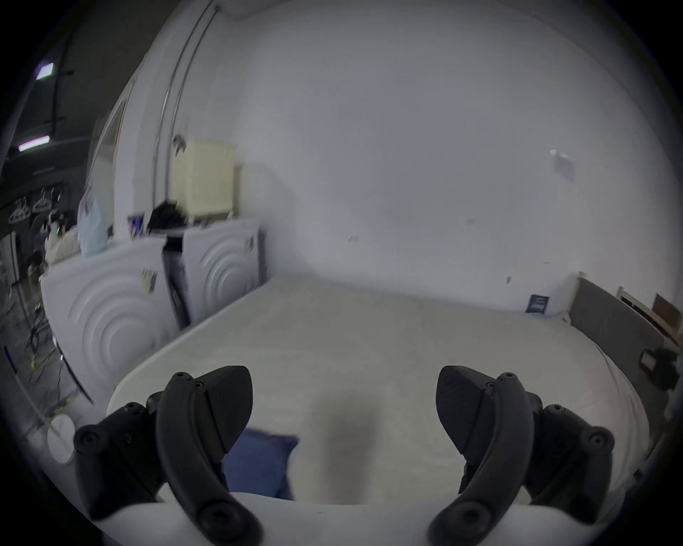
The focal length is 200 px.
Range to the spot at pixel (268, 101)? Round it. Answer: Approximately 103 cm
Range to the spot at pixel (377, 433)? Round it. Answer: Approximately 36 cm
Range to the spot at pixel (493, 297)? Round it. Answer: Approximately 101 cm
Range to the spot at pixel (451, 164)? Round it. Answer: Approximately 89 cm
Range to the spot at pixel (420, 256)? Round it. Answer: Approximately 109 cm
